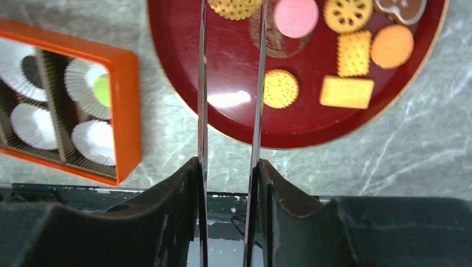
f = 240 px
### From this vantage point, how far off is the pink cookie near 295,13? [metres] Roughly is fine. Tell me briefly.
The pink cookie near 295,13 appears at a camera distance of 0.26 metres.

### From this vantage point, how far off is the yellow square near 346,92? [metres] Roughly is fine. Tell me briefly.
The yellow square near 346,92 appears at a camera distance of 0.29 metres.

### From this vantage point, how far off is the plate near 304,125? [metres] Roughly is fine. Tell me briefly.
The plate near 304,125 appears at a camera distance of 0.33 metres.

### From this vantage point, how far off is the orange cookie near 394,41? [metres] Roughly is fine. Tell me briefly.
The orange cookie near 394,41 appears at a camera distance of 0.25 metres.

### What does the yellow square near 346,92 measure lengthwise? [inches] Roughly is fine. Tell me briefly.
The estimated length of the yellow square near 346,92 is 2 inches.

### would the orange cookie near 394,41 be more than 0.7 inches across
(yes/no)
yes

